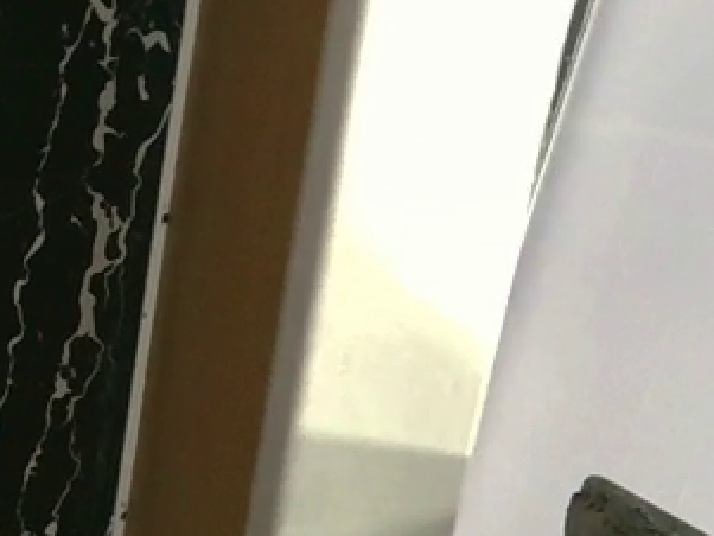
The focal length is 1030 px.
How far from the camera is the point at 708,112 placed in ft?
2.581

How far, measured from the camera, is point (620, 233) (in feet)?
2.653

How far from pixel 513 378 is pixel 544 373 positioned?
0.026 meters

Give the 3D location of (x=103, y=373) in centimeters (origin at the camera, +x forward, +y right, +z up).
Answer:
(45.5, -11.5, -4.8)

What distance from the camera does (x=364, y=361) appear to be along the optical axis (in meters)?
0.139

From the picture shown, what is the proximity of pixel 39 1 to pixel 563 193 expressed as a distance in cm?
53.8

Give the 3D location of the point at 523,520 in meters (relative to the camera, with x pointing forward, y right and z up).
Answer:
(0.818, 0.133, -0.203)

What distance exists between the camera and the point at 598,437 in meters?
0.794

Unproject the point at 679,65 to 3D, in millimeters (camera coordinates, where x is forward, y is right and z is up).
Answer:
(804, 240, 150)

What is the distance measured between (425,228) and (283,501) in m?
0.042

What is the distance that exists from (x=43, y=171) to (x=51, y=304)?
0.056 meters

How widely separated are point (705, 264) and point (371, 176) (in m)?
0.685

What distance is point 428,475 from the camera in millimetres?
148

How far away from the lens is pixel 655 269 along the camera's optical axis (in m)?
0.789

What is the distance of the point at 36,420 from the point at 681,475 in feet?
1.659

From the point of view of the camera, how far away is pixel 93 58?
409 millimetres

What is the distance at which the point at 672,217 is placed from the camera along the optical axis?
78.9 cm

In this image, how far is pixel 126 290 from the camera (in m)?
0.457
